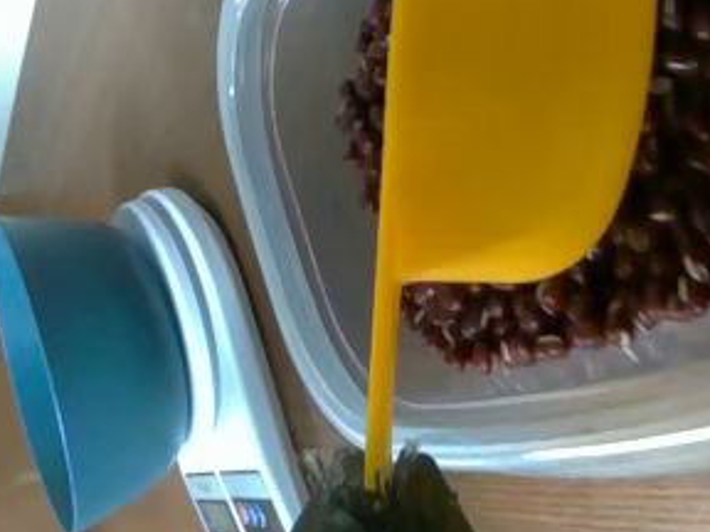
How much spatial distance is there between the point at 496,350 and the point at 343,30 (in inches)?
3.29

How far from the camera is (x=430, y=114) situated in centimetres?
9.4

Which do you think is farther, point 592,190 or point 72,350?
point 72,350

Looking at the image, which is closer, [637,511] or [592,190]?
[592,190]

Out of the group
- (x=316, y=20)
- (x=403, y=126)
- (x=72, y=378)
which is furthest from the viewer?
(x=72, y=378)

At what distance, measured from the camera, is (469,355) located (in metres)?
0.180

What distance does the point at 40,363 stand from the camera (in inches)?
19.75

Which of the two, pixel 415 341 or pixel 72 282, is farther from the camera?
pixel 72 282

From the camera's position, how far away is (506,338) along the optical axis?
0.171 m

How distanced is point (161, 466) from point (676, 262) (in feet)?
1.100

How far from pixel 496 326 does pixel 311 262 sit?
1.95 inches

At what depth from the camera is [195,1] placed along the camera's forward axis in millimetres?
402

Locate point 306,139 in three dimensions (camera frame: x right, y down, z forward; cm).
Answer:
(-1.2, -3.2, 20.1)

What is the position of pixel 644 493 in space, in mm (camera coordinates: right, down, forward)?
(77, 60, 213)

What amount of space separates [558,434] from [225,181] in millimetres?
321

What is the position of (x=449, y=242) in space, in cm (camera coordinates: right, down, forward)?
(1.2, -0.3, 9.9)

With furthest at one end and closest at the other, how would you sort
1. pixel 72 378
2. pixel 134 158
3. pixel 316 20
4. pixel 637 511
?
pixel 134 158
pixel 72 378
pixel 637 511
pixel 316 20

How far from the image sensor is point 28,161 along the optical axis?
0.919 meters

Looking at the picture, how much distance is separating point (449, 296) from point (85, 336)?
237 mm

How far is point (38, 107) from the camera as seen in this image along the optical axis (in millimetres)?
800

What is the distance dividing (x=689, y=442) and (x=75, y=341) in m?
0.312

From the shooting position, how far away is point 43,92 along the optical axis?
77.2 centimetres

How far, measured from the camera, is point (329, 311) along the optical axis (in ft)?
0.638
